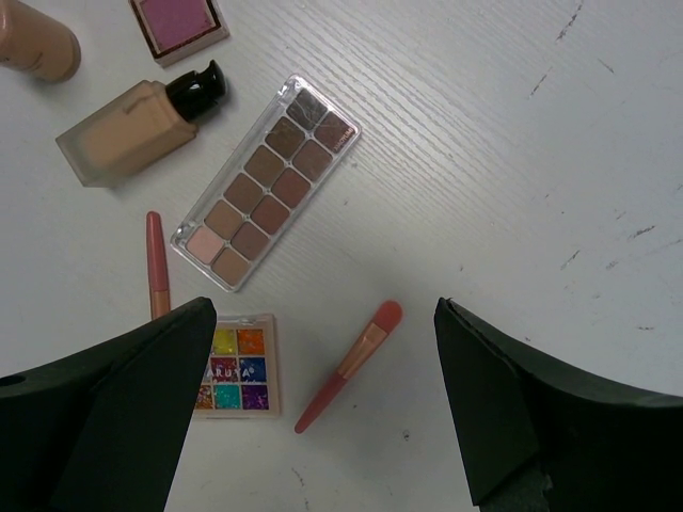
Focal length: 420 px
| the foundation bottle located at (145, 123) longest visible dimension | 101 millimeters. |
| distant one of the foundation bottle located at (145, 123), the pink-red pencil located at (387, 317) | The pink-red pencil. |
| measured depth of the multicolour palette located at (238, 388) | 278 millimeters. |
